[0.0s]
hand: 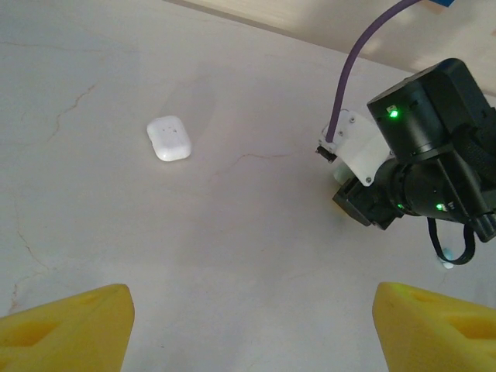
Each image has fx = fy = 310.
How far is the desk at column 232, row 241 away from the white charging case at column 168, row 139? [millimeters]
140 mm.
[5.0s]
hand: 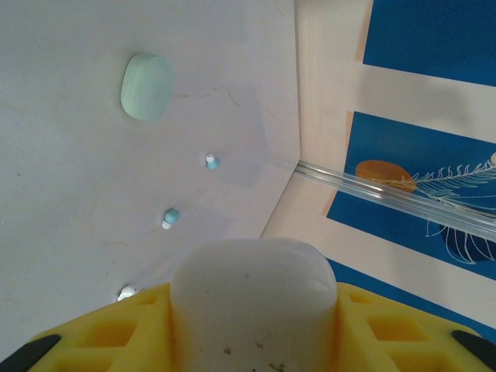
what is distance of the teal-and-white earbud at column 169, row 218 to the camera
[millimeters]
381 mm.
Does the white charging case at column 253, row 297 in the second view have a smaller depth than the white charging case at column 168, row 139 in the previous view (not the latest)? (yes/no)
Yes.
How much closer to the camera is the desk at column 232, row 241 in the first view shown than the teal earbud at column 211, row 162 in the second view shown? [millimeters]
89 mm.
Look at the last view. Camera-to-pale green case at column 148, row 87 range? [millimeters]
259 mm.
